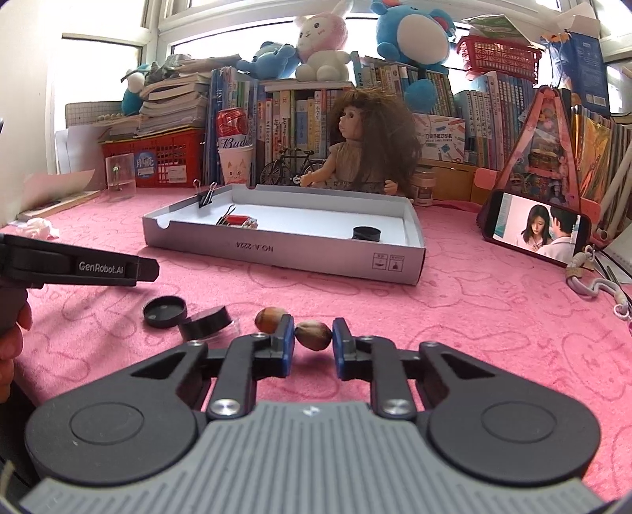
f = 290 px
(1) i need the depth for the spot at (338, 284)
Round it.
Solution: The depth is 25 cm.
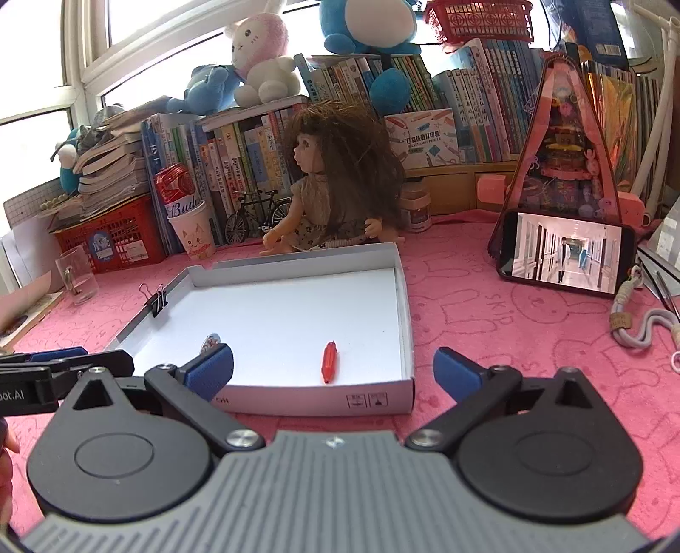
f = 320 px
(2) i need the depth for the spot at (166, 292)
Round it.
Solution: The depth is 38 cm.
